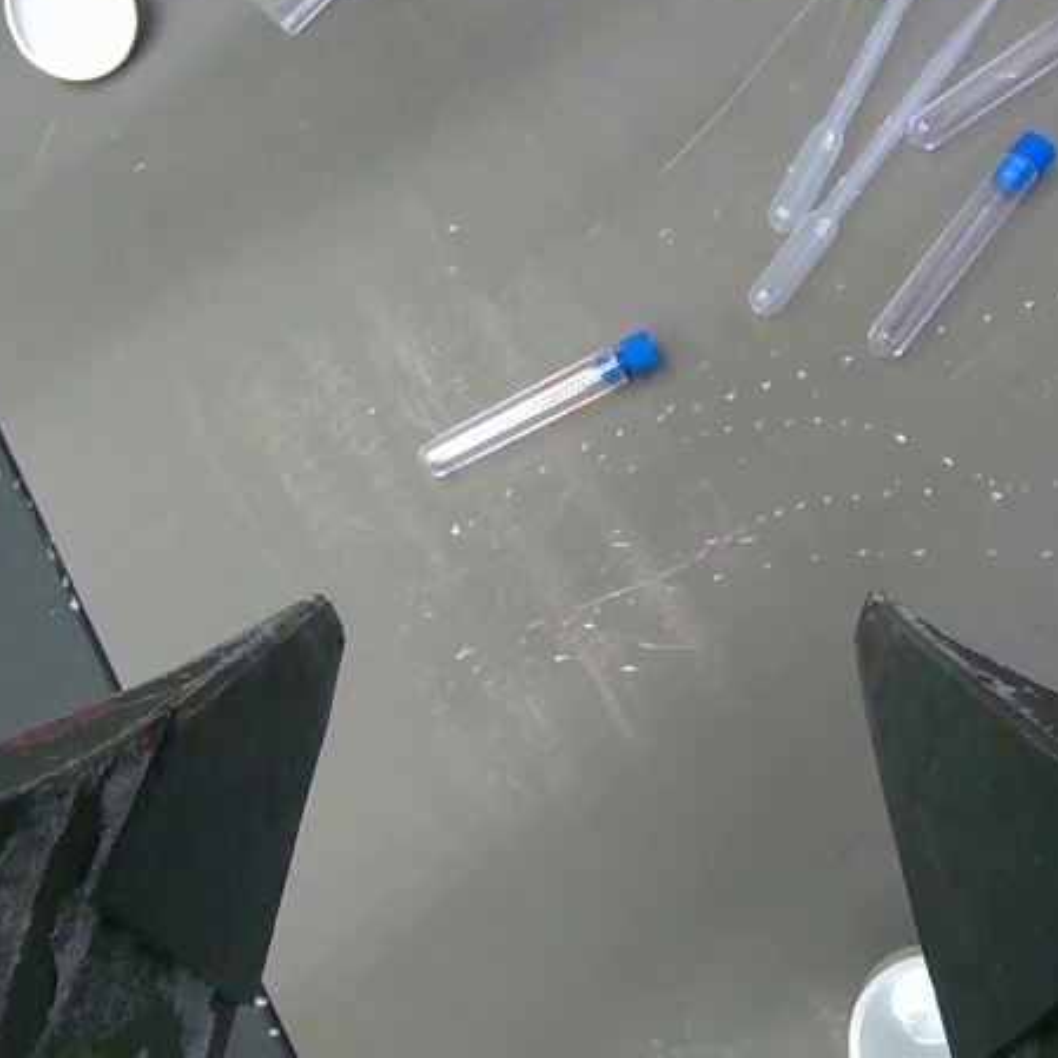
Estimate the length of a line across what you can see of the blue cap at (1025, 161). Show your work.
Physical size ≈ 2.0 cm
Opposite edges: (999, 188), (1047, 140)
Size in pixels = √((1047 - 999)² + (188 - 140)²) = 68 px
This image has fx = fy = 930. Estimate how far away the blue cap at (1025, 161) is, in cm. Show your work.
Distance from the camera = focal length · physical size / size in pixels = 930 · 2.0 / 68 = 27.4 cm
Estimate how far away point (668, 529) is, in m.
0.300
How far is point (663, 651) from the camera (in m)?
0.292
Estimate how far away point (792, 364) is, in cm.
30.2
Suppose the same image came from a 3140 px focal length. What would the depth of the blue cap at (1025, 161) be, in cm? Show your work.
Distance from the camera = focal length · physical size / size in pixels = 3140 · 2.0 / 68 = 92.4 cm
